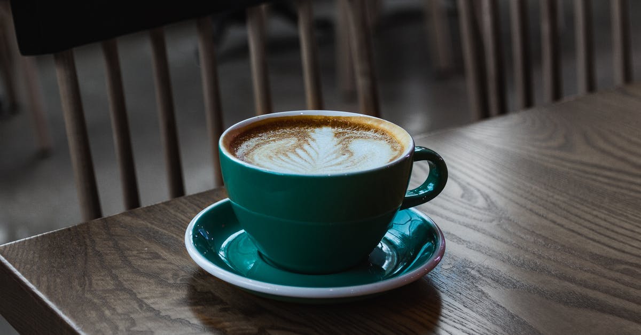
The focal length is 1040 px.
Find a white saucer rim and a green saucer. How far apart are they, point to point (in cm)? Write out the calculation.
White saucer rim: pixel (313, 290), depth ≈ 59.1 cm
Green saucer: pixel (279, 283), depth ≈ 62.1 cm
Offset across the image ≈ 2.1 cm
Depth offset = 62.1 - 59.1 = 3.0 cm
Straight-line distance = √(offset across the image² + depth offset²) = √(2.1² + 3.0²) = 3.7 cm
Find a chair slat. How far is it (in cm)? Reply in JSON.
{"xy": [77, 136], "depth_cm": 88.7}
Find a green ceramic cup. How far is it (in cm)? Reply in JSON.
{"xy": [324, 203], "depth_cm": 59.8}
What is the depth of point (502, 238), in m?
0.696
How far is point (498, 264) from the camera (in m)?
0.660
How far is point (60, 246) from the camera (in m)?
0.683
